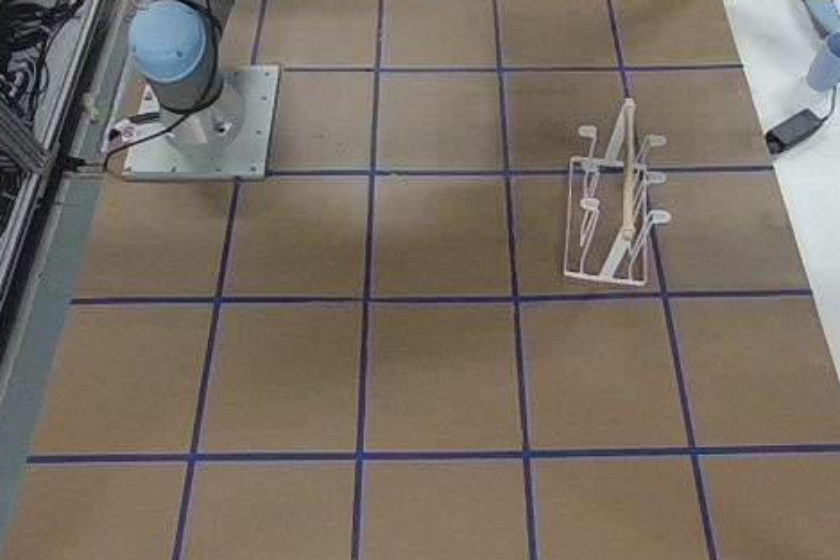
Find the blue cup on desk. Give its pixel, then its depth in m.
(839, 54), 1.307 m
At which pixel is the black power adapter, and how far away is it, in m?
(801, 126), 1.293 m
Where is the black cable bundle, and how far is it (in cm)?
(9, 47), 217.1 cm
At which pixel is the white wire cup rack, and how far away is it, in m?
(606, 194), 1.152 m
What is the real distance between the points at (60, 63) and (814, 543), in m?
2.348
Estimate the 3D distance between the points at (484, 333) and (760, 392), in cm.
41.6
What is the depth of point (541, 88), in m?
1.271
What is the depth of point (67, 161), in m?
2.141
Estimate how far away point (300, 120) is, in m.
1.238
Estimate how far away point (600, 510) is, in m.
0.908
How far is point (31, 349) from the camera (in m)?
1.840
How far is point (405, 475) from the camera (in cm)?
93.1
